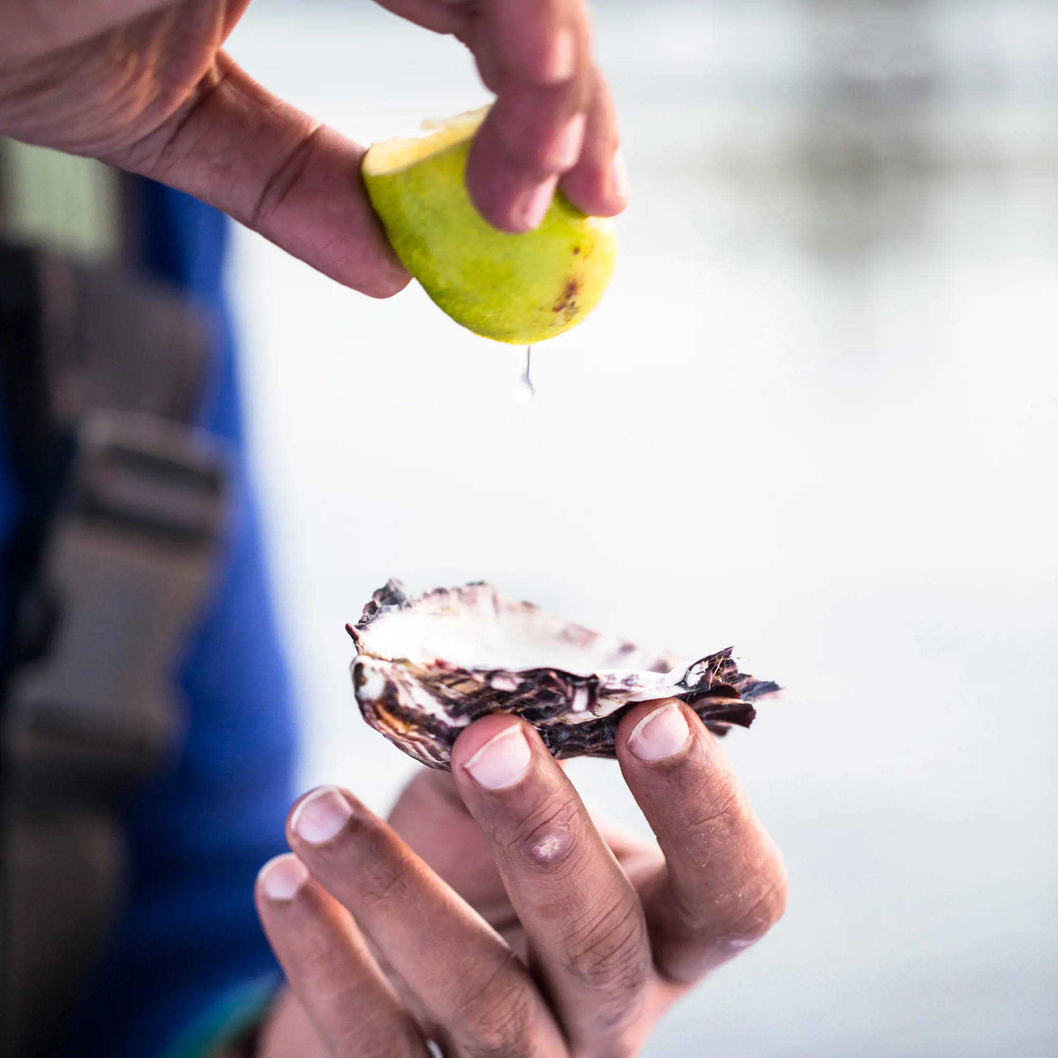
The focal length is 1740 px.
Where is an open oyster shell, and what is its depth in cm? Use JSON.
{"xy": [520, 673], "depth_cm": 33.6}
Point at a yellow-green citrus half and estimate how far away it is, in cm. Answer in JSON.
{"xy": [481, 252], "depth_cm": 34.7}
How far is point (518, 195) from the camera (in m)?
0.30
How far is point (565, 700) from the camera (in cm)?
33.7
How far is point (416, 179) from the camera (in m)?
0.34
